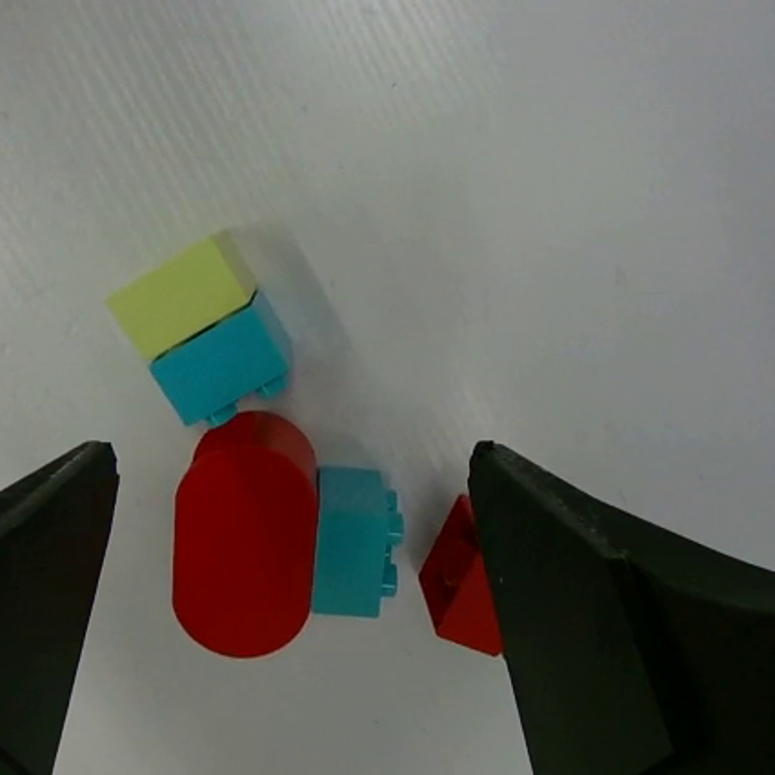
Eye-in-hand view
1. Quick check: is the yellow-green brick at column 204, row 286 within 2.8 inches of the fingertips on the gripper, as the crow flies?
yes
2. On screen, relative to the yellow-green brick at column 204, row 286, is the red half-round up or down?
down
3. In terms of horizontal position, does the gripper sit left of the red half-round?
no
